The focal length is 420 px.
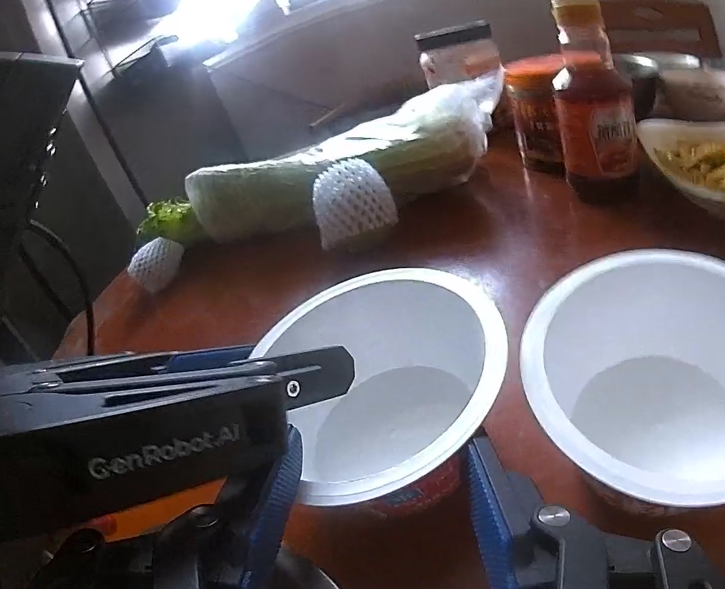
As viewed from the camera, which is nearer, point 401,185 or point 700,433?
point 700,433

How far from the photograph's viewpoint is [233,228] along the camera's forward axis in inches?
16.14

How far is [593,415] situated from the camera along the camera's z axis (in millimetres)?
147

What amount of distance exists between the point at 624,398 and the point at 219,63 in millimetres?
1462

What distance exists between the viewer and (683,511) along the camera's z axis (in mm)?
104

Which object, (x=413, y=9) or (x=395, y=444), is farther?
(x=413, y=9)

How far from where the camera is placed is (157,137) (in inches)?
37.47

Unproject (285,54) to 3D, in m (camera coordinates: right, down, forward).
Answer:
(-0.256, -0.776, 1.185)

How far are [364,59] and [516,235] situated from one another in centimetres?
114.3

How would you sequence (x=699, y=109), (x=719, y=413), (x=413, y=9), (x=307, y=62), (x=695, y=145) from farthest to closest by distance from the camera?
(x=307, y=62) > (x=413, y=9) > (x=699, y=109) > (x=695, y=145) > (x=719, y=413)

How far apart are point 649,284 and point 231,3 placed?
1.512 metres

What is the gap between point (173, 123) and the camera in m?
1.016

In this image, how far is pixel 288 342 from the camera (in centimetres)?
17.6

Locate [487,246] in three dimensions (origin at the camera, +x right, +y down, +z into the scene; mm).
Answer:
(85, -34, 280)

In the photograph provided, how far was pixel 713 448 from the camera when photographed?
113mm

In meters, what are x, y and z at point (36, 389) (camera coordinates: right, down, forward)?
(-0.079, 0.021, 0.077)

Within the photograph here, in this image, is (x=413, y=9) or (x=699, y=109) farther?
(x=413, y=9)

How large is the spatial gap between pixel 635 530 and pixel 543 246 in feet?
0.624

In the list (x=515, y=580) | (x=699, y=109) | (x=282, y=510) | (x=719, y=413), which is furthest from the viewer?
(x=699, y=109)

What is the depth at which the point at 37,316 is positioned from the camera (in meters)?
1.110

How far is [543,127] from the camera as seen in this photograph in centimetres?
31.5

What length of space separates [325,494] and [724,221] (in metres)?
0.304

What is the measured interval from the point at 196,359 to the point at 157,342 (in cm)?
21.4
